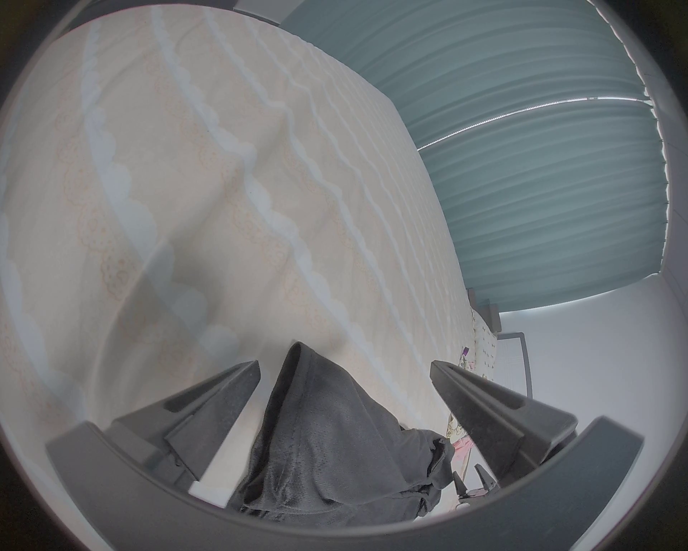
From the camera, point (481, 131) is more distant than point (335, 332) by 695 millimetres.
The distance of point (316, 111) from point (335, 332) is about 246 millimetres.
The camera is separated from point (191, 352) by 65 millimetres.
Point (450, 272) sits 685 millimetres from the camera.
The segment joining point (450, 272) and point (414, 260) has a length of 466 millimetres.
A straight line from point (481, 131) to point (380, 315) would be 1453 millimetres long.
